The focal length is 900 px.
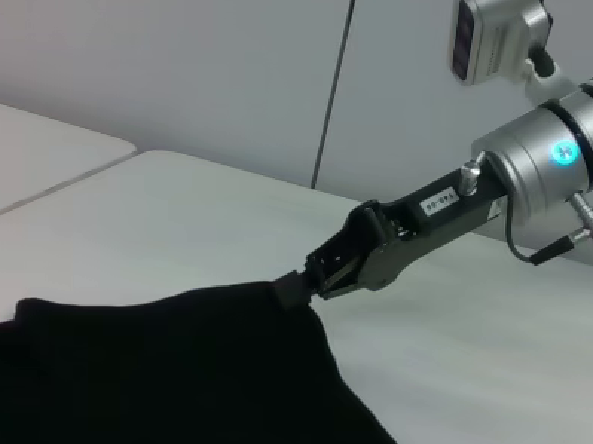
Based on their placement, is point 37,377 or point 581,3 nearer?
point 37,377

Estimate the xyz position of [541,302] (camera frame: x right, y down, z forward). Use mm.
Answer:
(188, 62, 696)

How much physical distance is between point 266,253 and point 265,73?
0.813ft

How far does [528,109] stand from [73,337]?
1.637ft

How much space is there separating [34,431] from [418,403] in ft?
0.706

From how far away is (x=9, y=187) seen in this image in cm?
70.2

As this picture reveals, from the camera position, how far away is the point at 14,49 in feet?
2.966

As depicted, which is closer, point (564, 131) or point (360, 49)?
point (564, 131)

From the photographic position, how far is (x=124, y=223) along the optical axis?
68.0 cm

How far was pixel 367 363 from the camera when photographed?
0.543m

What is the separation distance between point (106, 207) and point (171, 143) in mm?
210

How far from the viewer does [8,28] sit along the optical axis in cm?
89.9

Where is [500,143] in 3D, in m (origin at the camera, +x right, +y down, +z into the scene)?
(0.110, -0.043, 0.488)

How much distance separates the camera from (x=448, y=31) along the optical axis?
2.678 ft

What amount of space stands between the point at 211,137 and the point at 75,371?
47.2 cm

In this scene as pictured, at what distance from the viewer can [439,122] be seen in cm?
84.2

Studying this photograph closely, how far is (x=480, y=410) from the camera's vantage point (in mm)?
516

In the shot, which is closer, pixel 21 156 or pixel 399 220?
pixel 399 220

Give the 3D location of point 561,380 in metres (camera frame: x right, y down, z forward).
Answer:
(0.166, 0.100, 0.571)

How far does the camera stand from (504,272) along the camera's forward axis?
742mm

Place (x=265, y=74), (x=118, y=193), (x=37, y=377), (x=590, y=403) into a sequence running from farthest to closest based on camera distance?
(x=265, y=74) → (x=118, y=193) → (x=590, y=403) → (x=37, y=377)

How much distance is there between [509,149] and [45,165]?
431 millimetres

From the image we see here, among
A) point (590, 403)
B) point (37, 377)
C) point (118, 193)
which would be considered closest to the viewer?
point (37, 377)
